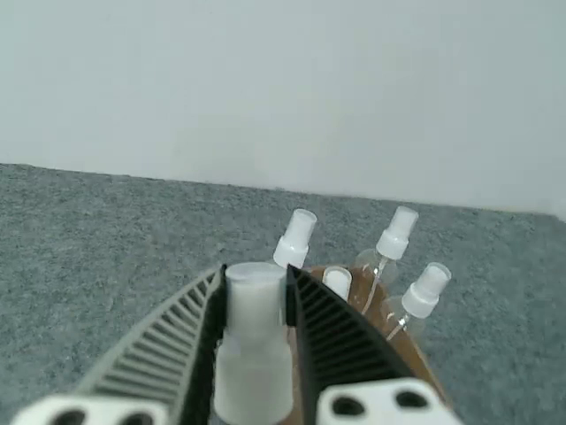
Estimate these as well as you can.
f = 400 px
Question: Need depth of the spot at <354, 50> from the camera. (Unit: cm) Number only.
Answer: 45.8

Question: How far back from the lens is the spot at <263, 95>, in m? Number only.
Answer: 0.478

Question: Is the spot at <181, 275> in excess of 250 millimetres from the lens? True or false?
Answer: true

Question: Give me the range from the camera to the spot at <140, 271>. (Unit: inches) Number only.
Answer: 15.1

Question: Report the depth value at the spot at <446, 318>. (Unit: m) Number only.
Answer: 0.441

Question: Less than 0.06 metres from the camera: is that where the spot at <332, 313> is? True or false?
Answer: false

